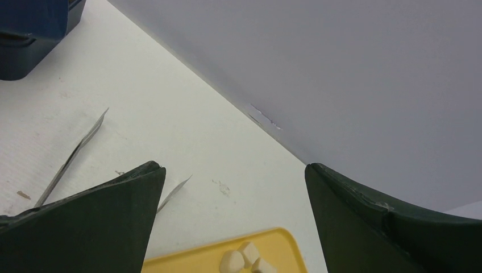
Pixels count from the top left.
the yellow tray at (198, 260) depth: 30.4 cm
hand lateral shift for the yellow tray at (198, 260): 4.8 cm left
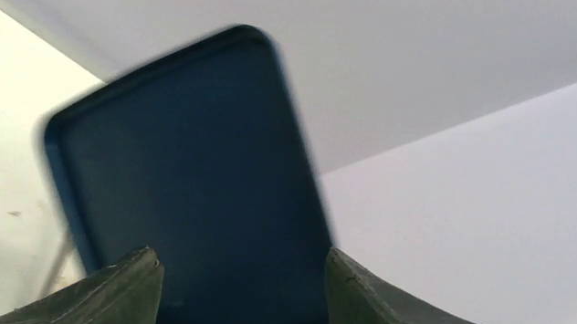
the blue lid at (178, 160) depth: 24.6 cm
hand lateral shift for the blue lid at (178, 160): 4.2 cm left
